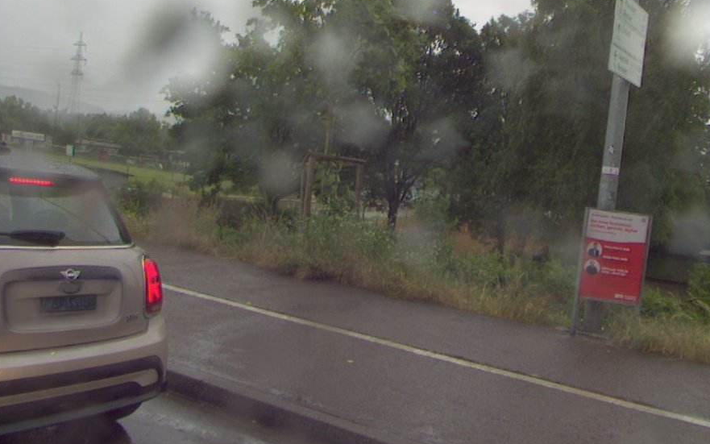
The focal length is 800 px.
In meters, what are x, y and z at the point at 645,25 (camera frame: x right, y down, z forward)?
(2.96, -1.93, 7.96)

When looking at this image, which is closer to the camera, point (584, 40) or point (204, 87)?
point (584, 40)

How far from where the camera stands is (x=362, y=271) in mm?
9371

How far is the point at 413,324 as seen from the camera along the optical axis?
7771 millimetres

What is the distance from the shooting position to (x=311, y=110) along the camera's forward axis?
3946 cm

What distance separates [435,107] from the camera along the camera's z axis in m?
40.2

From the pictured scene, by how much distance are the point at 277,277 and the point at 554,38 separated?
27.9m

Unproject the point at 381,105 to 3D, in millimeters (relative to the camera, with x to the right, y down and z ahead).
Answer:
(1363, -5656, 39702)

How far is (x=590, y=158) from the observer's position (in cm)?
3250

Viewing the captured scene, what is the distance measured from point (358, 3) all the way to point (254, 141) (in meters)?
33.2

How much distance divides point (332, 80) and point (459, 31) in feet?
97.2

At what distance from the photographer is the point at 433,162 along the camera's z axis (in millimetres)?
38680

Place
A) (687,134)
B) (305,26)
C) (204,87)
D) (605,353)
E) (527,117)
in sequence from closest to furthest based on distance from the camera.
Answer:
1. (605,353)
2. (305,26)
3. (527,117)
4. (687,134)
5. (204,87)

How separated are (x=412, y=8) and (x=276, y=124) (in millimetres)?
37036

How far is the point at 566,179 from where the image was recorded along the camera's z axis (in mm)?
32740

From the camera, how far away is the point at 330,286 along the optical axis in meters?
9.28

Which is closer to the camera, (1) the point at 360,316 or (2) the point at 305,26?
(1) the point at 360,316

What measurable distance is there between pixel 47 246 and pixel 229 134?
4005 centimetres

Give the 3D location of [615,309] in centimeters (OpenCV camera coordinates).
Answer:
(267, 86, 813)

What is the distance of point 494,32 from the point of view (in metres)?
39.0

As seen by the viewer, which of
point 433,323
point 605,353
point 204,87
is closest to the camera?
point 605,353

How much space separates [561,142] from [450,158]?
1286cm

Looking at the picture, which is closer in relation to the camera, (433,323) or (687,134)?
(433,323)
